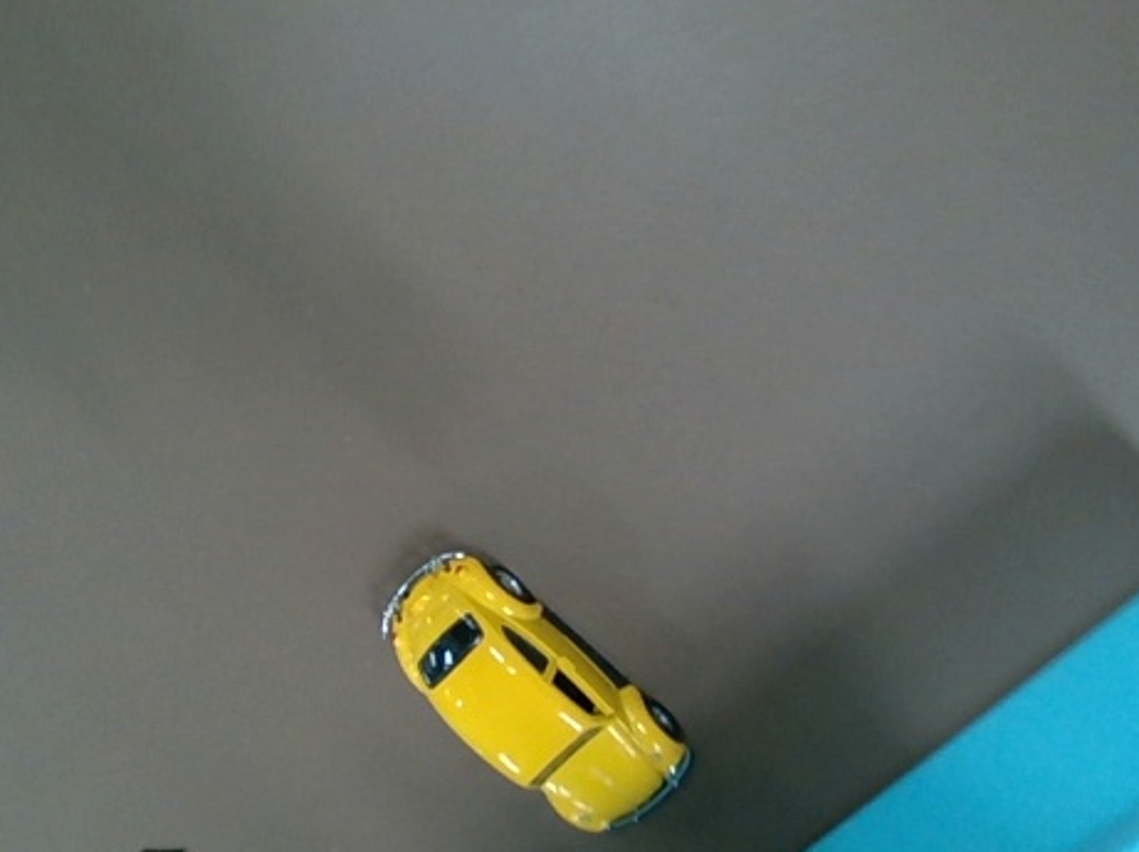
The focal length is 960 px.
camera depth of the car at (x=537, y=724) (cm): 30.7
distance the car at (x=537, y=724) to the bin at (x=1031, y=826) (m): 0.143
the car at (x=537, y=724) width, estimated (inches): 2.0
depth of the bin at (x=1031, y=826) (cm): 25.0
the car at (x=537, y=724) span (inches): 4.5
